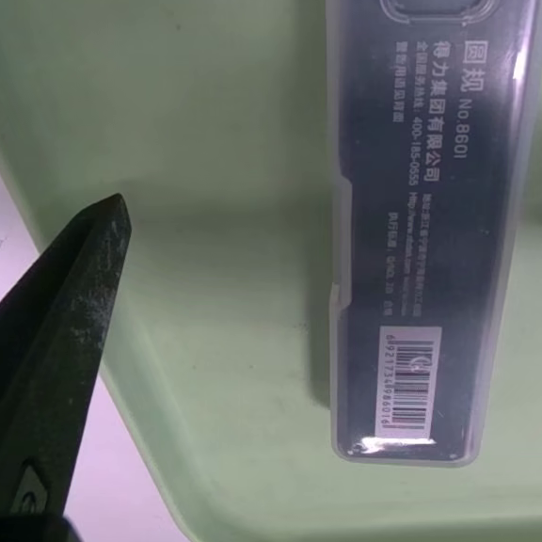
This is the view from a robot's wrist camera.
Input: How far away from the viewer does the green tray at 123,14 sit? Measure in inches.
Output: 4.6 in
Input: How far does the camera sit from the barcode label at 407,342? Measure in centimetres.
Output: 13.0 cm
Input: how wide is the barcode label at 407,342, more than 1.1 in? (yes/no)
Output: No
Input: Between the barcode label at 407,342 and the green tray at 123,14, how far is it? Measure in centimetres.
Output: 8.8 cm
